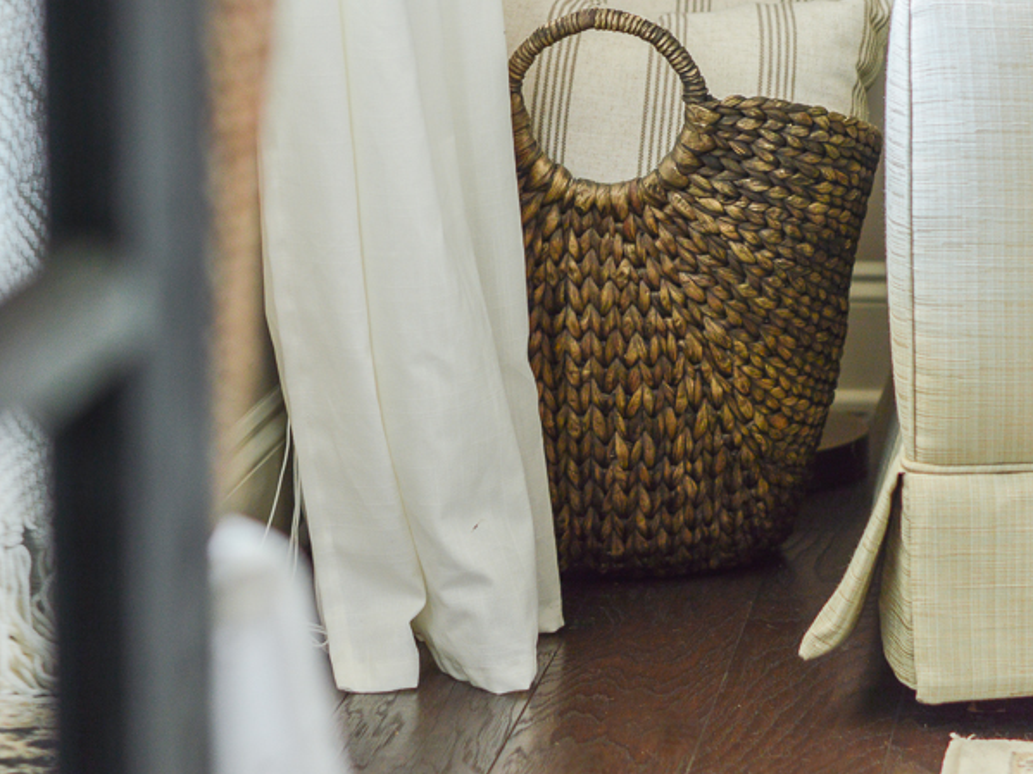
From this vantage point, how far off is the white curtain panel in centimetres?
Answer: 200 cm.
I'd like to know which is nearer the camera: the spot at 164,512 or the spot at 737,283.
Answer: The spot at 164,512.
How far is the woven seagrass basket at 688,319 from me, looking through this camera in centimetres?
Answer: 212 cm.
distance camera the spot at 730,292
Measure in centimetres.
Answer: 213 cm.
